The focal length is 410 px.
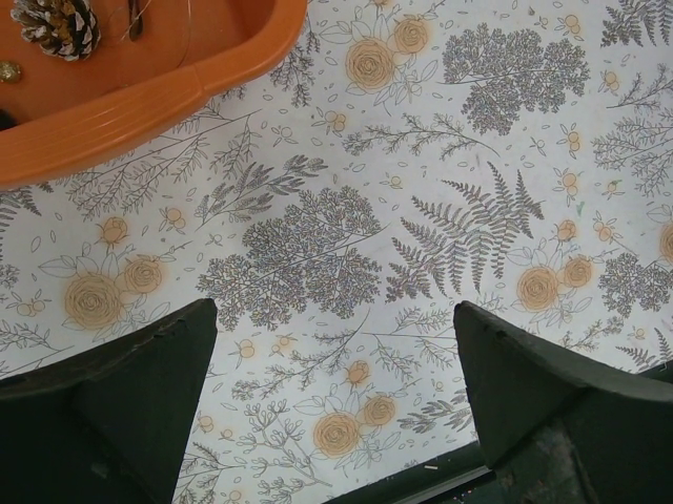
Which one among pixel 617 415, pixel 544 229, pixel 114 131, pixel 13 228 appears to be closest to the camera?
pixel 617 415

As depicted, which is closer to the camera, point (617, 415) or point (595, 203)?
point (617, 415)

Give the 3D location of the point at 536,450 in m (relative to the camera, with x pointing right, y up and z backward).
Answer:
(0.043, -0.042, -0.087)

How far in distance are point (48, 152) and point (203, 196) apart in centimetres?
12.3

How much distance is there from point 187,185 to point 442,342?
24.3 centimetres

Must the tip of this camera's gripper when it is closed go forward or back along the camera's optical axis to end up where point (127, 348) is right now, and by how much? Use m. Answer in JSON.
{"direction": "back", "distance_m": 0.055}

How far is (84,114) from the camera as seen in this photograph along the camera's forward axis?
0.638ft

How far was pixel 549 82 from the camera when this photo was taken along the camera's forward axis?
343mm

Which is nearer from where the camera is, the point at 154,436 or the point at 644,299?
the point at 154,436

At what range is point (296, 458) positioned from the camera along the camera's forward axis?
0.34m

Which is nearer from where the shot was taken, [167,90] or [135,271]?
[167,90]

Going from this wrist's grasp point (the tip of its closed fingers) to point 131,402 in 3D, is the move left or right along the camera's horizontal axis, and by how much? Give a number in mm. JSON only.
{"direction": "left", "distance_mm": 43}

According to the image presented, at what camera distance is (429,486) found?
0.37m

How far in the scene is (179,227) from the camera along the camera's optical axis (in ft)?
1.02

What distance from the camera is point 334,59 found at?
316mm

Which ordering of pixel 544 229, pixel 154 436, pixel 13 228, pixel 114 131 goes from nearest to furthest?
pixel 154 436
pixel 114 131
pixel 13 228
pixel 544 229

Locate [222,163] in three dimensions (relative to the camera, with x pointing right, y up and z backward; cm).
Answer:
(-8.8, 7.0, -31.1)

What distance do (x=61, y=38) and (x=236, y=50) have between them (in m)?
0.13

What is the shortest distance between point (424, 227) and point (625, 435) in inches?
11.19

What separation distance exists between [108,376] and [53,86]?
0.948 feet

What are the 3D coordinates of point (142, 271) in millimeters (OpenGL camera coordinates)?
(-148, -12, -310)

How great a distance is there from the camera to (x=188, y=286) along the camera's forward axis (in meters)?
0.32

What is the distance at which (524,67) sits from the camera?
33.9cm

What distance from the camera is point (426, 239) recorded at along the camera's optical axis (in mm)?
340

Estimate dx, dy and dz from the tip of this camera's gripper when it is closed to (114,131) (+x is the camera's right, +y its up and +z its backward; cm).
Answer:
(-10.7, 8.0, -4.8)

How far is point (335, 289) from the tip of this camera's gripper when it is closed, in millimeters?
184

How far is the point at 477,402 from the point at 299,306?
219 mm
